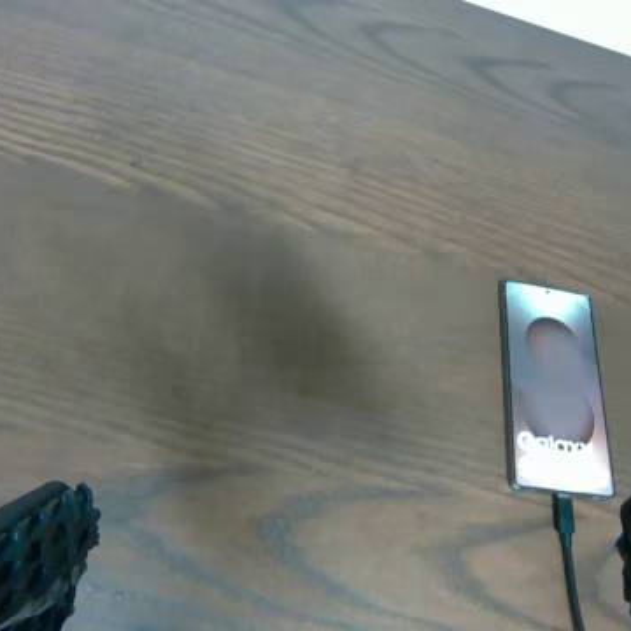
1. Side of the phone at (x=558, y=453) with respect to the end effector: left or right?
The phone? right.
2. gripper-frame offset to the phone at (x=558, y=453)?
It's 13.9 centimetres to the right, 18.7 centimetres down and 24.3 centimetres forward.
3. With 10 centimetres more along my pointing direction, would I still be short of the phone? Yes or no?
Yes
